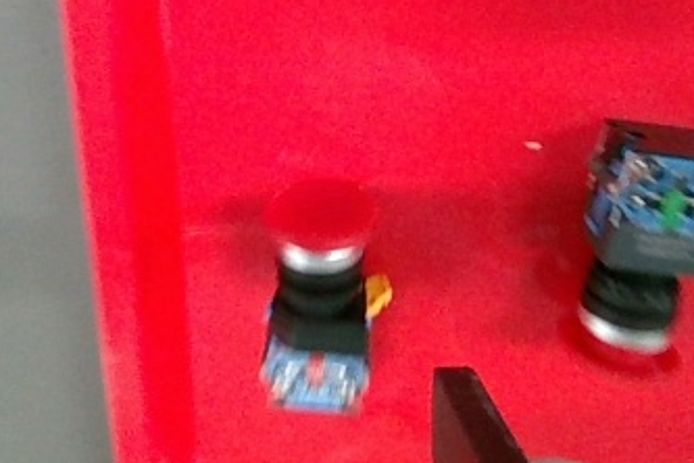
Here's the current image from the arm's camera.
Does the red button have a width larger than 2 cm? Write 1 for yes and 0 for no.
1
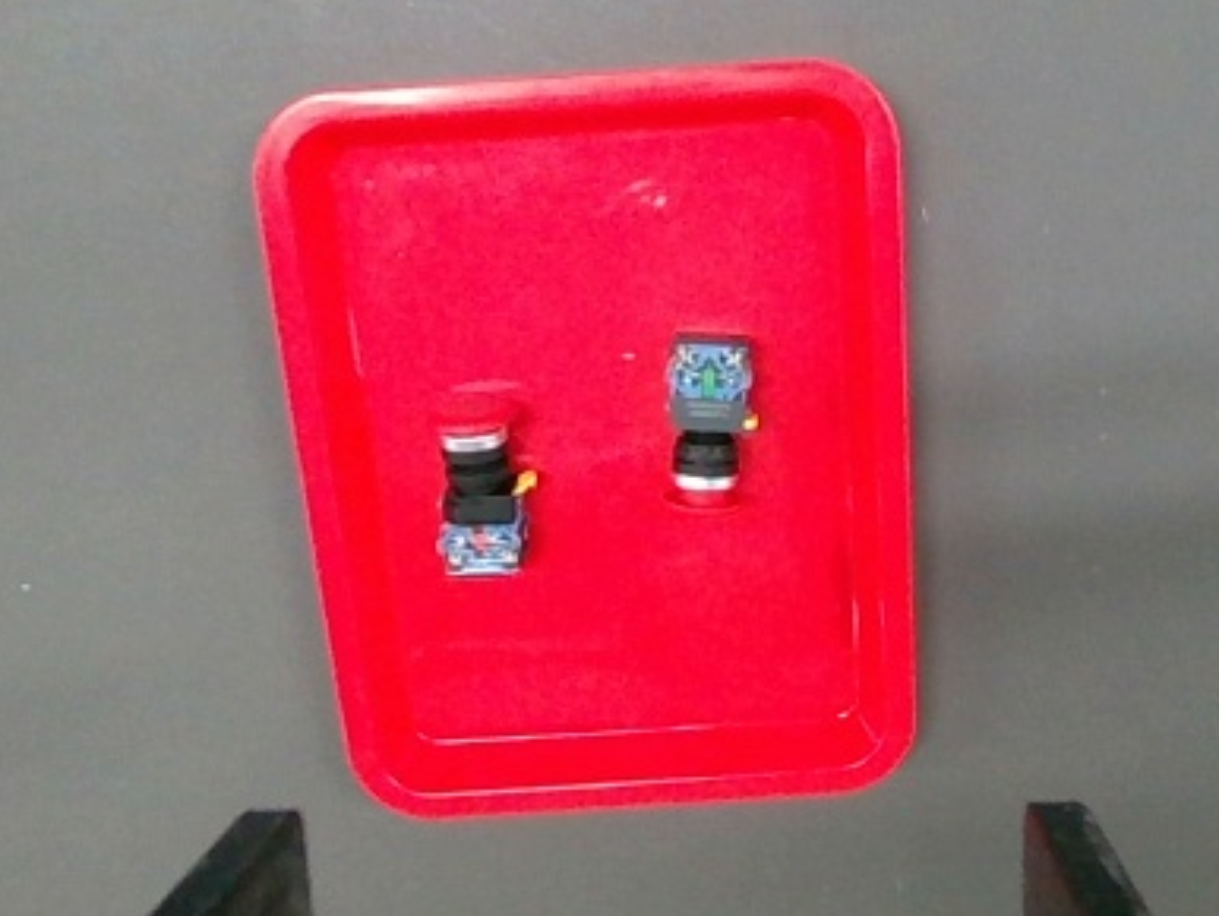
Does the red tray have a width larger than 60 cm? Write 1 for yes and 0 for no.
0
